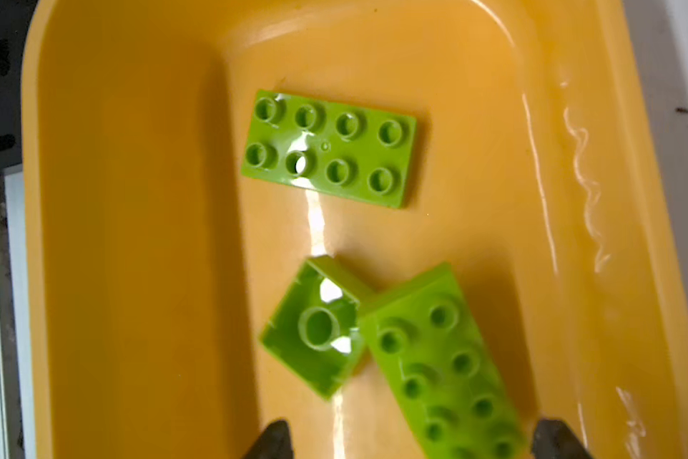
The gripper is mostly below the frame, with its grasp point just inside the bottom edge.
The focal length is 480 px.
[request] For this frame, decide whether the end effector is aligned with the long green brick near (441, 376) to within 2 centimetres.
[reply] nope
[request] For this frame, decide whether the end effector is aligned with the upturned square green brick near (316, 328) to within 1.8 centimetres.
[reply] nope
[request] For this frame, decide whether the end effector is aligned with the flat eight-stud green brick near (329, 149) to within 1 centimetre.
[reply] nope
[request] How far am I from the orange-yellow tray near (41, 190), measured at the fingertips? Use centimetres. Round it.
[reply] about 12 centimetres
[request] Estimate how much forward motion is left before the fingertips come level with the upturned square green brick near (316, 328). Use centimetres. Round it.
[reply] about 6 centimetres
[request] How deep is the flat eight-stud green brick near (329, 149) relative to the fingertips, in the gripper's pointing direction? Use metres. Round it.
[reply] about 0.10 metres
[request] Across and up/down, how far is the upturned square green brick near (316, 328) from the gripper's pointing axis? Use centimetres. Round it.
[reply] 3 centimetres left, 3 centimetres down
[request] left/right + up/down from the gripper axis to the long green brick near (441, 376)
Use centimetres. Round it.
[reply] 1 centimetre right, 3 centimetres down
